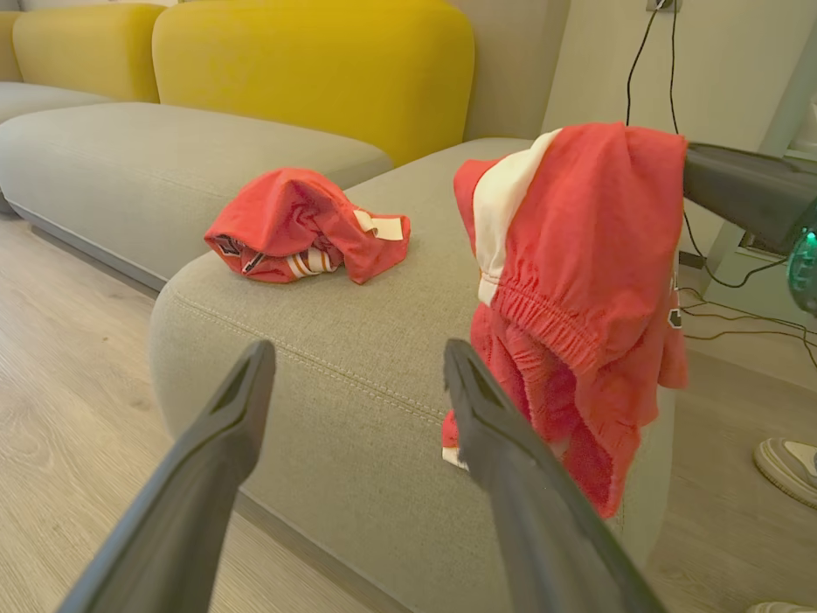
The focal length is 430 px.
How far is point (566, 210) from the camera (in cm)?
18.2
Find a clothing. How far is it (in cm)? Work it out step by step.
Pixel: (302, 224)
Opposite edges: (307, 170), (307, 275)
Size in the image = 275 - 170 = 105 px
True size ~ 10.5 cm
Distance = focal length * true size / size in the image = 430 * 10.5 / 105 = 43.0 cm
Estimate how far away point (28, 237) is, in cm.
134.1
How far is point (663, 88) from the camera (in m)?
1.132
